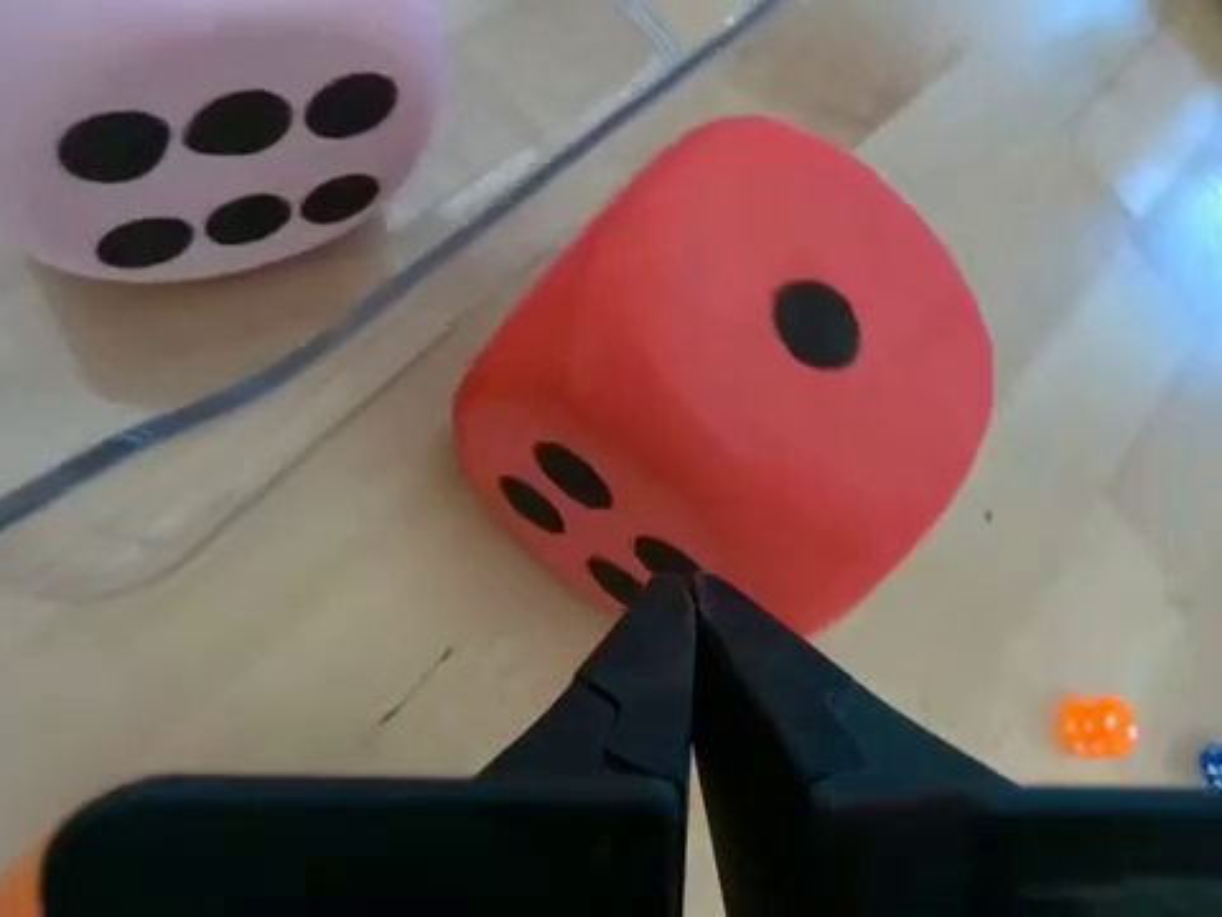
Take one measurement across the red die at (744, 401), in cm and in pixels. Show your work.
Real size ≈ 8.2 cm
Opposite edges: (576, 245), (907, 551)
Size in the image = sqrt((907 - 576)^2 + (551 - 245)^2) = 451 px
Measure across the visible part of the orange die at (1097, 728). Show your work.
Real size ≈ 2.3 cm
Opposite edges: (1060, 728), (1136, 728)
Size in the image = 1136 - 1060 = 76 px
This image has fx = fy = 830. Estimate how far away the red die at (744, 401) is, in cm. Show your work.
Distance from the camera = focal length * real size / size in the image = 830 * 8.2 / 451 = 15.1 cm
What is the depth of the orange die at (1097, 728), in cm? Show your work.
Distance from the camera = focal length * real size / size in the image = 830 * 2.3 / 76 = 25.1 cm
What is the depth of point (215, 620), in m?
0.181
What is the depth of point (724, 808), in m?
0.083
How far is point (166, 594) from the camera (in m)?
0.179
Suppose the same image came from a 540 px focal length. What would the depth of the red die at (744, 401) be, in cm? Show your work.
Distance from the camera = focal length * real size / size in the image = 540 * 8.2 / 451 = 9.8 cm
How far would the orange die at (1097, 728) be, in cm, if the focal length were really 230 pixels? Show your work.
Distance from the camera = focal length * real size / size in the image = 230 * 2.3 / 76 = 7.0 cm
